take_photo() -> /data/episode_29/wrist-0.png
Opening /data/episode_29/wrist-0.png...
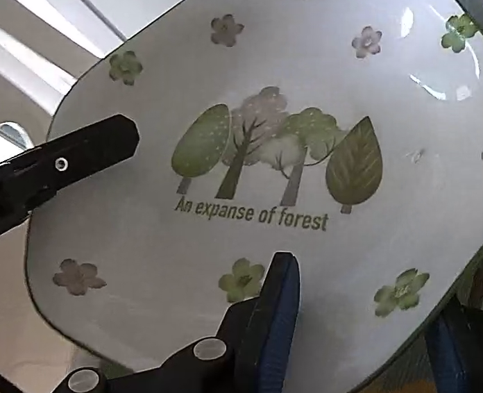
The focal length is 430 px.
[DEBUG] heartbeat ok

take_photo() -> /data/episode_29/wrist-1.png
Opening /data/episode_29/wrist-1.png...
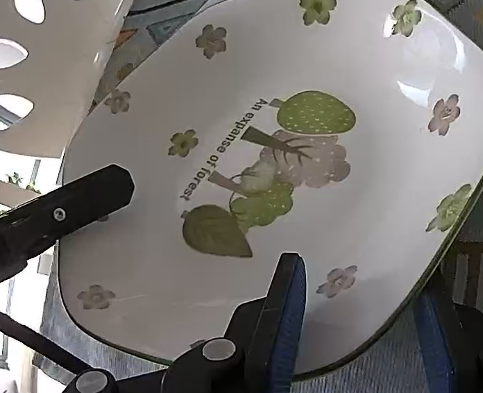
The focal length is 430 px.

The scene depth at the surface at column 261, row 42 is 7.6 inches.
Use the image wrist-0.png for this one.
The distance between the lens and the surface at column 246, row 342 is 3.4 inches.
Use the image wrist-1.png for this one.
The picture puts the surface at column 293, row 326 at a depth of 3.9 inches.
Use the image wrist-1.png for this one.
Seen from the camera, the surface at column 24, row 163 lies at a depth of 17.2 inches.
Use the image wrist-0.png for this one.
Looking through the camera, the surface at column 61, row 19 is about 29.4 inches away.
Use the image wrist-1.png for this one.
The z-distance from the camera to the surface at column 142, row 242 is 7.1 inches.
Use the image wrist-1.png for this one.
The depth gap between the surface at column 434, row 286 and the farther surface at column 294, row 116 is 3.0 inches.
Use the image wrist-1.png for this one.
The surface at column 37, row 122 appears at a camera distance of 16.9 inches.
